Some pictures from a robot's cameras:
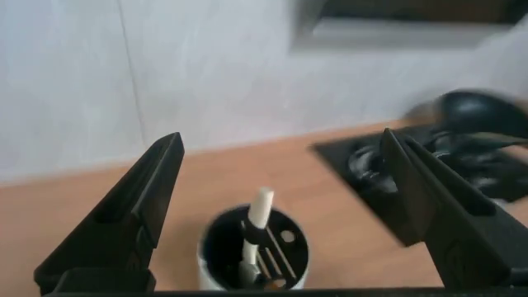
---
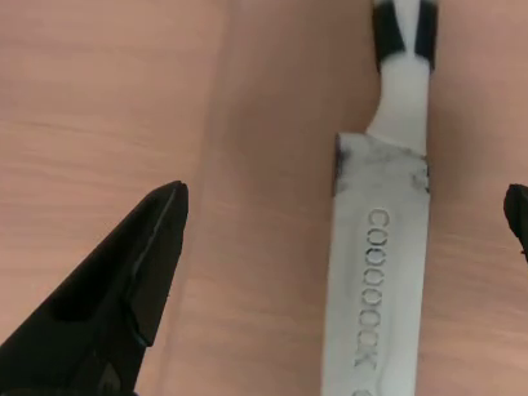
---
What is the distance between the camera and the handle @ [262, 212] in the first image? About 27.4 centimeters
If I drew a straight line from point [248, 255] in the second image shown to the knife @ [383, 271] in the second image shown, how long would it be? About 7.3 centimeters
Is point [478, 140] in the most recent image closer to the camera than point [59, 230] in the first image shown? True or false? True
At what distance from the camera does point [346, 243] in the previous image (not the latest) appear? About 62.5 centimeters
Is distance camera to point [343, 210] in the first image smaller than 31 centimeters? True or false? False
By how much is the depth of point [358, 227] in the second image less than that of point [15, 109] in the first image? 38.5 centimeters
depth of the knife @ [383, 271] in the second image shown About 20.2 centimeters
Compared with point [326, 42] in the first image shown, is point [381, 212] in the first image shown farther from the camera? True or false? False
